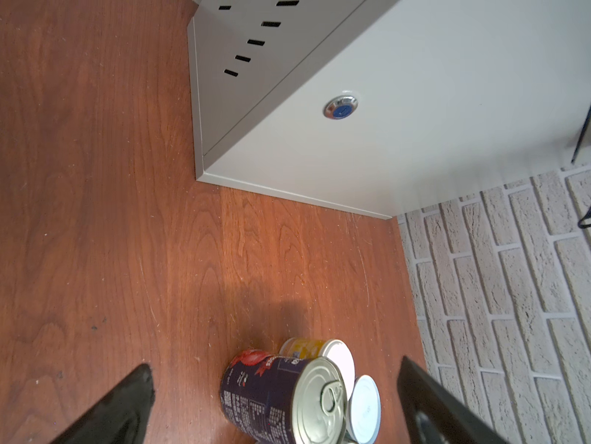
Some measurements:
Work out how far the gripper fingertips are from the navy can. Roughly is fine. 13 cm
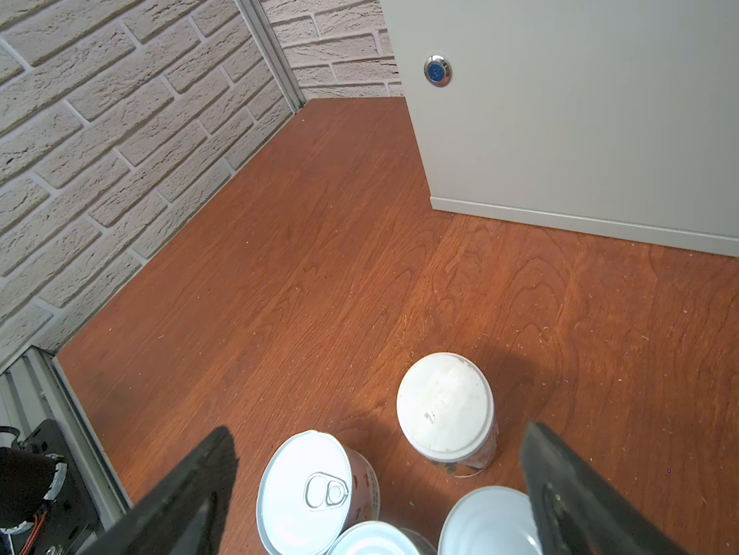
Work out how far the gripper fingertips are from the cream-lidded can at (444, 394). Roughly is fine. 15 cm
